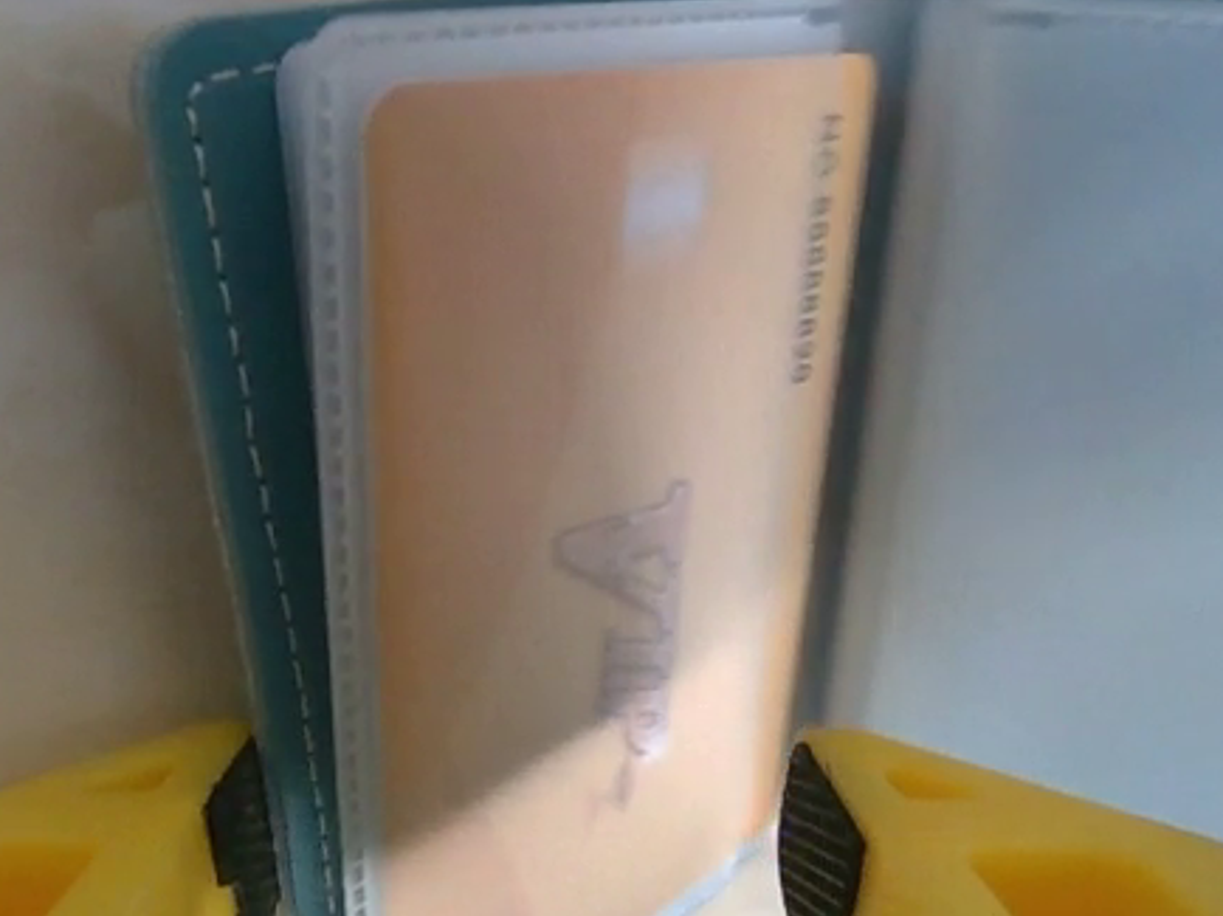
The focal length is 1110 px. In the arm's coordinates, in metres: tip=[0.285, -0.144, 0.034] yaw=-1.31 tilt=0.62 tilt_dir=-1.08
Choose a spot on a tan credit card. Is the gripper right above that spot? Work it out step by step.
Tan credit card: at (587, 536)
Going straight down, the gripper lands at: (517, 760)
Offset right in the picture ≈ 0.006 m
Offset up in the picture ≈ 0.020 m
Picture right, in the arm's axes = (cos(yaw), sin(yaw)) = (cos(-1.31), sin(-1.31)) = (0.258, -0.966)
Picture up, in the arm's axes = (-sin(yaw), cos(yaw)) = (0.966, 0.258)
Move = offset right × picture right + offset up × picture up = 0.006 × (0.258, -0.966) + 0.020 × (0.966, 0.258) = (0.021, -0.001) m
Target = tip + move = (0.285, -0.144) + (0.021, -0.001) = (0.306, -0.145) m
Distance to move = √(0.021² + (-0.001)²) = 0.021 m
Lined up (within 0.02 m)? 0.021 ≥ 0.02, so no
